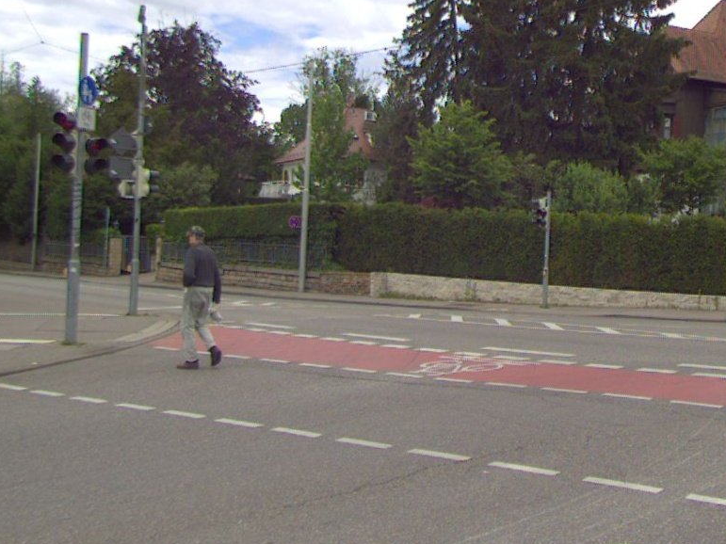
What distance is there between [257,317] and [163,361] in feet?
20.0

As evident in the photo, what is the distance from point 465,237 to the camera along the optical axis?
31222mm

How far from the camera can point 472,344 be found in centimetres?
1302

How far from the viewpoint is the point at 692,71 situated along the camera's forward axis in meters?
51.3

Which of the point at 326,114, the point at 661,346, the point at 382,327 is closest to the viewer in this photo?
the point at 661,346

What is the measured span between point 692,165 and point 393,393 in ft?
97.3

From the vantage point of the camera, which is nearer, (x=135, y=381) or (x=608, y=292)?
(x=135, y=381)

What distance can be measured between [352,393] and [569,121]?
34.2 m

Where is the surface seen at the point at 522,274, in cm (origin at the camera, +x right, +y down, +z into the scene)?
(522, 9, 2994)

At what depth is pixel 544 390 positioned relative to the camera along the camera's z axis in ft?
29.2

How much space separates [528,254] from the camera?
29.7m

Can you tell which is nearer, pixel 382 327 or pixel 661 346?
pixel 661 346

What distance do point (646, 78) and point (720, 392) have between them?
3680 centimetres

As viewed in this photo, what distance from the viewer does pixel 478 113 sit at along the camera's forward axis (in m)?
41.5

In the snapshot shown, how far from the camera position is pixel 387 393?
28.9 ft

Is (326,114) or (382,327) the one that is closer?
(382,327)

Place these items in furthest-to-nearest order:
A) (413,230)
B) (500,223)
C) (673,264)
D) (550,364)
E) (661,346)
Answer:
(413,230), (500,223), (673,264), (661,346), (550,364)

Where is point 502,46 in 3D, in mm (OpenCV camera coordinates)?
(6217, -9616, 40490)

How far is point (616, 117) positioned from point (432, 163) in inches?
491

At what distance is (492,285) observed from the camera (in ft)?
98.8

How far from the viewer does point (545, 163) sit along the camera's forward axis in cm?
4060

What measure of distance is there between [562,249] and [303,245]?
10.8 meters

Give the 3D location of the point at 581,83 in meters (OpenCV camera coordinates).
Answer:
(9.68, -8.00, 39.98)
